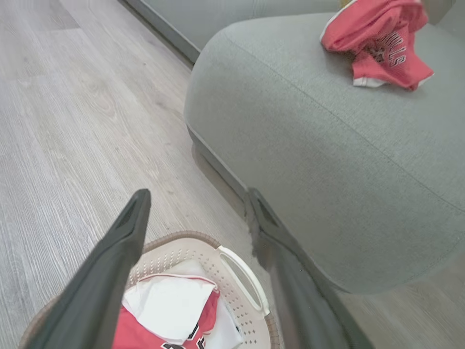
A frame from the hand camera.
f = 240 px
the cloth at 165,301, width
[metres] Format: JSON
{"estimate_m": 0.107}
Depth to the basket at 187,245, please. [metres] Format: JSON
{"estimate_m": 0.388}
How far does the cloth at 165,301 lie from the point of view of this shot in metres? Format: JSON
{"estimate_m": 0.356}
